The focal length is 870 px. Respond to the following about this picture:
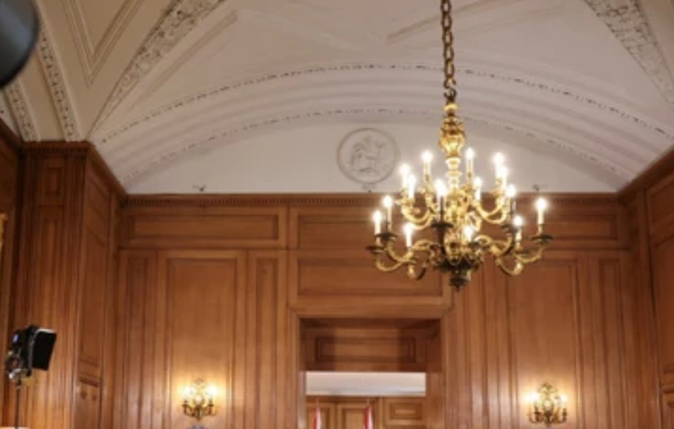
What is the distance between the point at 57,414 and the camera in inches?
295

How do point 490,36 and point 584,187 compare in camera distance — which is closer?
point 490,36

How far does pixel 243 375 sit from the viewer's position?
30.6 ft

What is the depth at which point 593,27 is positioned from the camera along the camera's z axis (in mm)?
7949

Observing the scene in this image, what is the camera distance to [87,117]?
8227 mm

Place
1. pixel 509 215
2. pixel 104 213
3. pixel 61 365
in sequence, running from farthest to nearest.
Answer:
pixel 104 213 > pixel 61 365 > pixel 509 215

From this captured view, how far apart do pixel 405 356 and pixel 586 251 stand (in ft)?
7.69

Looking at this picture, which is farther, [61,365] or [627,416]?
[627,416]

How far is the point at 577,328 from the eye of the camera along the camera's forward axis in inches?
381

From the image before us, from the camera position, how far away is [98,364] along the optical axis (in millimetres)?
8837

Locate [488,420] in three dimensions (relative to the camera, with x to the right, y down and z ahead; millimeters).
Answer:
(1601, 2193, 9348)

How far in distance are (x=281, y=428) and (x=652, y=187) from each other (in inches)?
182

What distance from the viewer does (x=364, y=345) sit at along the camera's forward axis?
34.4ft

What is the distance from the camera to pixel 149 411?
919 cm

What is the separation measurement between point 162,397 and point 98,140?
2.88 meters

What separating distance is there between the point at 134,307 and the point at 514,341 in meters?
4.17

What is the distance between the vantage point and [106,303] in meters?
9.16

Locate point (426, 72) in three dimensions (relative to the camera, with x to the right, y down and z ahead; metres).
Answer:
(0.87, -1.41, 8.99)

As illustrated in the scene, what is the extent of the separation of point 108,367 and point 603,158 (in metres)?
5.75

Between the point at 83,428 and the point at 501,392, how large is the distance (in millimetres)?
4403

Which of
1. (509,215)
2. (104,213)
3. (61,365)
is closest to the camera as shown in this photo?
(509,215)

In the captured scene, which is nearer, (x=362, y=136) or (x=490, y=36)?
(x=490, y=36)

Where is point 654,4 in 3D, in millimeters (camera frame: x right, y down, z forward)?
(2551, -1689, 7572)
